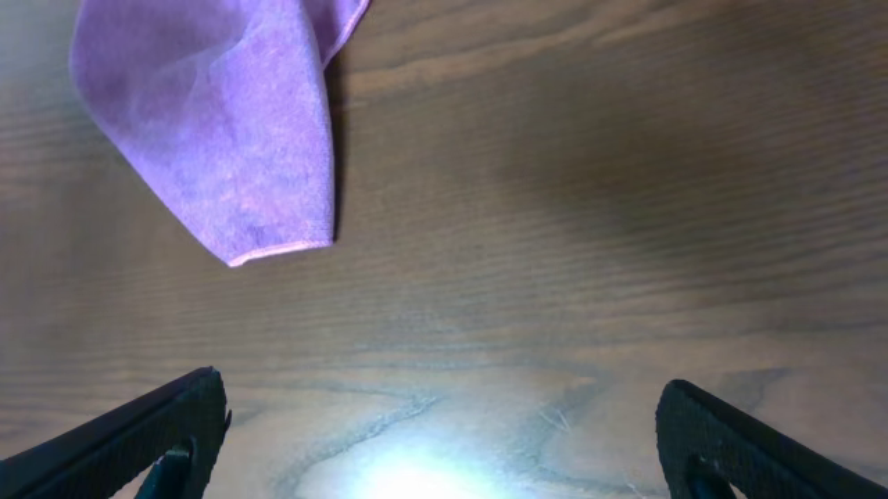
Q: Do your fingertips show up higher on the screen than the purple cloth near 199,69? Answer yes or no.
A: No.
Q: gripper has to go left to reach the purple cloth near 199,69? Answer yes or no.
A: Yes.
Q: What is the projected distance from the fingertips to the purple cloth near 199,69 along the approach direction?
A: 26.2 centimeters.
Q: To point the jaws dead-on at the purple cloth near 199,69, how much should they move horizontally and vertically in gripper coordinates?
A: Left 17.0 centimeters; up 5.5 centimeters.
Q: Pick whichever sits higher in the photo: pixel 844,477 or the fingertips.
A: The fingertips.
